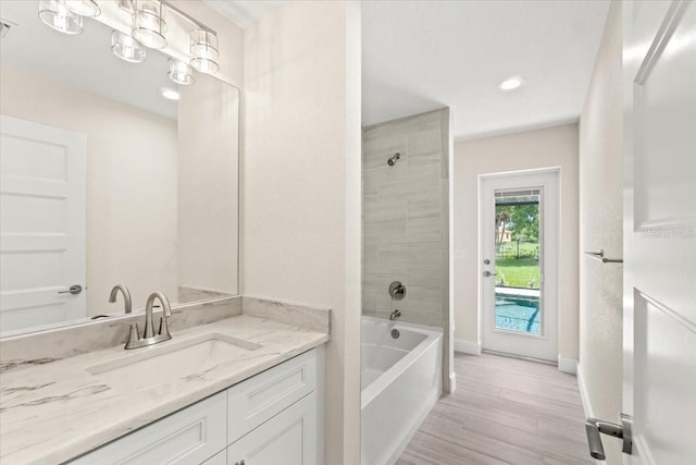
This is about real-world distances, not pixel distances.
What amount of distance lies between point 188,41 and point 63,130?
69 cm

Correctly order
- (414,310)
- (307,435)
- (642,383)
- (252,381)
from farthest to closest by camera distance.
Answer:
1. (414,310)
2. (307,435)
3. (252,381)
4. (642,383)

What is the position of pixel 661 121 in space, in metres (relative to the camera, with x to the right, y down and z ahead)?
(0.50, -0.18, 0.50)

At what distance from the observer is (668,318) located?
1.54 ft

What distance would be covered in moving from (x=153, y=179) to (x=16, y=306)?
647 millimetres

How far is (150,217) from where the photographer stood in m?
1.39

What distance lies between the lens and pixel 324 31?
4.56ft

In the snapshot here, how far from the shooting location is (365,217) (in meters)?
3.26

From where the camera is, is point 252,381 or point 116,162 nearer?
point 252,381

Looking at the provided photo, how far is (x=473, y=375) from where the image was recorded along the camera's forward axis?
10.0 feet

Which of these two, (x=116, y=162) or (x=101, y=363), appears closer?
(x=101, y=363)

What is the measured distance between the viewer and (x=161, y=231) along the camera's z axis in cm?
143

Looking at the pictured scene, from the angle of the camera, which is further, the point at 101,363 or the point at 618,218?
the point at 618,218

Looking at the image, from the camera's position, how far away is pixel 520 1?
4.93ft

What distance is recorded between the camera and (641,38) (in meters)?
0.61

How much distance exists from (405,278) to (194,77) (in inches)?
90.7

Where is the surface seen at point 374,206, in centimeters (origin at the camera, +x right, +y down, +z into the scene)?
(27, -27, 321)

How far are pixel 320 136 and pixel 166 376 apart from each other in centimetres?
113

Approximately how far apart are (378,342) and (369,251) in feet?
2.93

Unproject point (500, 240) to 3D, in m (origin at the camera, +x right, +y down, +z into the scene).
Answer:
(1.77, 0.09, 3.62)

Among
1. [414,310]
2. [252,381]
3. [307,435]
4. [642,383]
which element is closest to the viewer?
[642,383]

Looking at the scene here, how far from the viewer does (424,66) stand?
2127 mm

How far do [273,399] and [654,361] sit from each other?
1043mm
